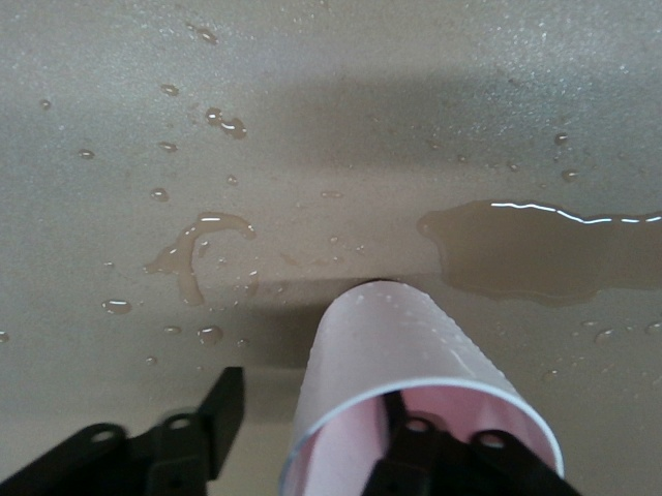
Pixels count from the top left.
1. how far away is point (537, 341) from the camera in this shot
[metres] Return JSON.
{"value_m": 0.191}
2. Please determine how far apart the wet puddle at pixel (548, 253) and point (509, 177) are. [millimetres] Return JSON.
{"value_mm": 41}
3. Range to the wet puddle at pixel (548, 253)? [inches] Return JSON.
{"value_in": 6.9}
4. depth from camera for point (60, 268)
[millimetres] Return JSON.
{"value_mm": 173}
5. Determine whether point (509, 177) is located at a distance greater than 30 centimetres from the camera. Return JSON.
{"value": false}
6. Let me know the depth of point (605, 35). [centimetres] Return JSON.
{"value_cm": 14.5}
